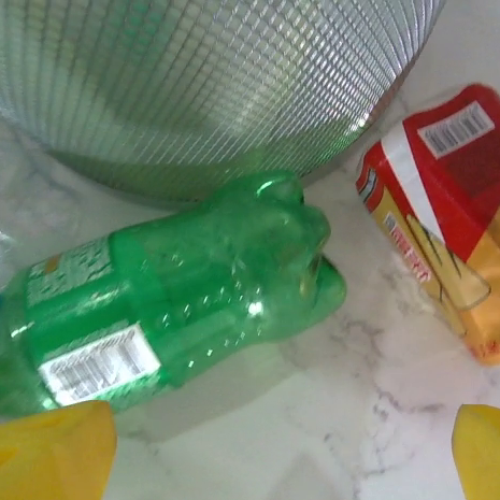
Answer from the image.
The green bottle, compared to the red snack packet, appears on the left side in the image.
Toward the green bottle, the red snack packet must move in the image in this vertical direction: down.
